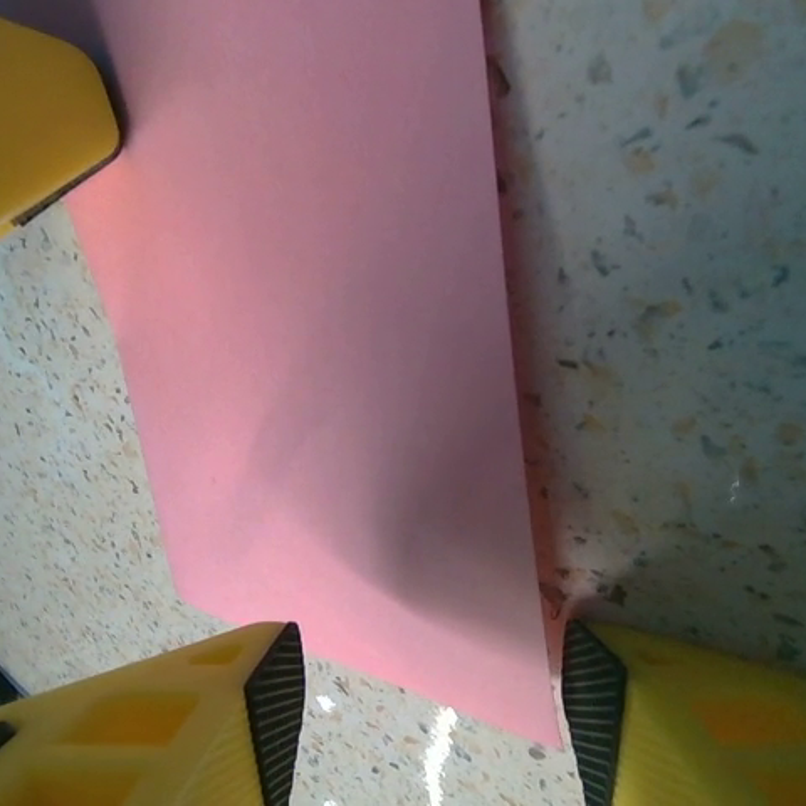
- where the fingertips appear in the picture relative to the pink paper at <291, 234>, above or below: below
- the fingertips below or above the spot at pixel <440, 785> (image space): above
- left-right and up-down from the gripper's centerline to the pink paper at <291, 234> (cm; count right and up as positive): (-2.1, 5.3)
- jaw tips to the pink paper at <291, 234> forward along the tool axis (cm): 2.7
